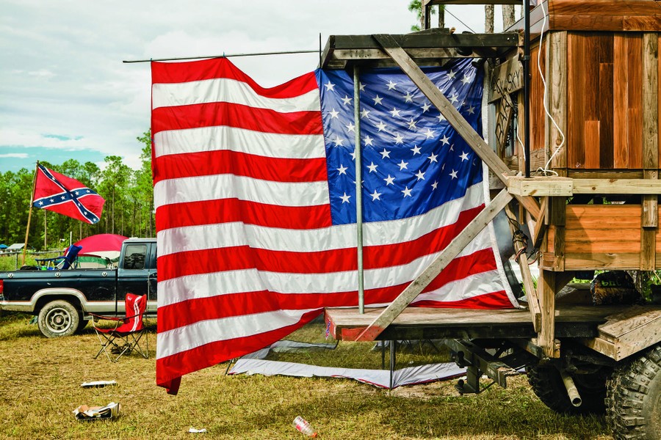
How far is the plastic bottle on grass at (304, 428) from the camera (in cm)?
594.1
